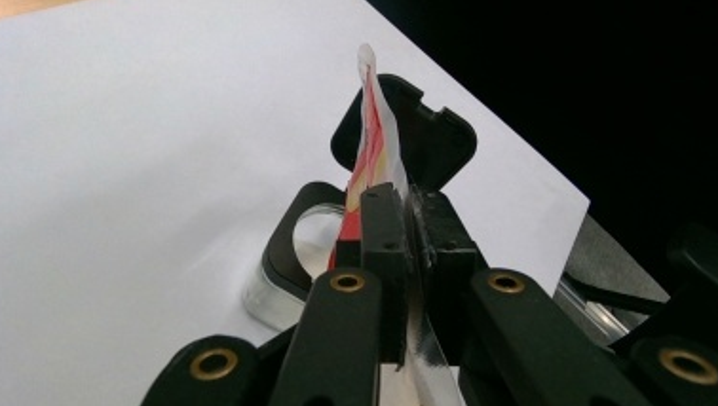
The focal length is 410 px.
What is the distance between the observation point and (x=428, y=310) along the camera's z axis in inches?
3.34

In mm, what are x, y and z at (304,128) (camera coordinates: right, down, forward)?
(-51, -71, 392)

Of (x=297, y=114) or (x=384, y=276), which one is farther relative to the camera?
(x=297, y=114)

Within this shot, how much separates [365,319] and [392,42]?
19.84 inches

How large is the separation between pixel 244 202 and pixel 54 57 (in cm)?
18.7

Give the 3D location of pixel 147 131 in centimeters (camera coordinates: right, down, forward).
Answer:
(-16.7, -5.6, 32.4)

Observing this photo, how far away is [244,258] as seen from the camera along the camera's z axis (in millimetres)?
305

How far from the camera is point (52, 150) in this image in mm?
288

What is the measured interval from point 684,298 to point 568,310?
1032 mm

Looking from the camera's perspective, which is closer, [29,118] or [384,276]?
[384,276]

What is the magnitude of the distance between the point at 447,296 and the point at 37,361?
255 mm

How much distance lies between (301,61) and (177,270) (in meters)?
0.26

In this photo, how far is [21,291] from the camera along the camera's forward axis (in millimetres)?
240

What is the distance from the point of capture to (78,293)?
25.1 cm

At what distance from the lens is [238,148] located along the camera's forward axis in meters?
0.35

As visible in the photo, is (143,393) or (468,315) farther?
(143,393)

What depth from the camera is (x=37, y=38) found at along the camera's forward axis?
1.070ft

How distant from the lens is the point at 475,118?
1.667 ft

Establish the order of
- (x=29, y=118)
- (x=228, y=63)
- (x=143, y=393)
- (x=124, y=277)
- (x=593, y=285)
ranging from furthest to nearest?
(x=593, y=285) > (x=228, y=63) > (x=29, y=118) > (x=124, y=277) > (x=143, y=393)

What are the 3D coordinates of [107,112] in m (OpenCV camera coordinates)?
(-0.195, -0.070, 0.319)

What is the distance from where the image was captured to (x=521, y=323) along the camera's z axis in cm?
6.3

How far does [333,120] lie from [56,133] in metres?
0.23

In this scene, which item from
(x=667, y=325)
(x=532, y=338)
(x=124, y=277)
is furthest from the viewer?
(x=667, y=325)
